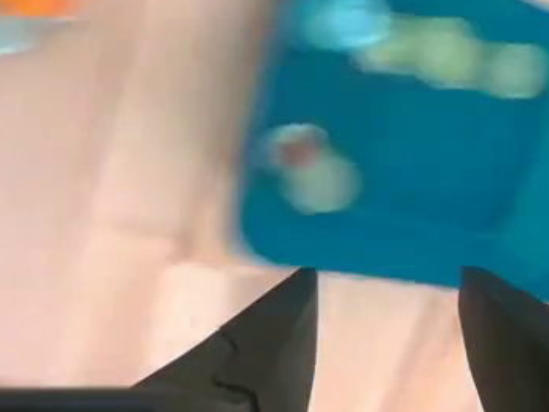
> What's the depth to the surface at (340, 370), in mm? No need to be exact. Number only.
308
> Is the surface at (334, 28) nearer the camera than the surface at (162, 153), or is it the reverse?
surface at (334, 28)
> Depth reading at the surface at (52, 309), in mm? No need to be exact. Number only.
260
